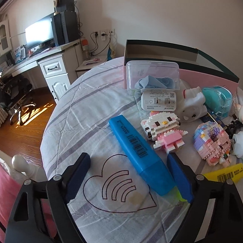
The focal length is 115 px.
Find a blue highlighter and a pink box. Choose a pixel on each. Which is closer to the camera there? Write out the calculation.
Blue highlighter: at (139, 151), depth ≈ 10.3 cm
Pink box: at (207, 76), depth ≈ 17.2 cm
Depths: 10.3 < 17.2
Answer: blue highlighter
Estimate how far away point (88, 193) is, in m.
0.089
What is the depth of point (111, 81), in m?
0.219
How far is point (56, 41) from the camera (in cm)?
76.0
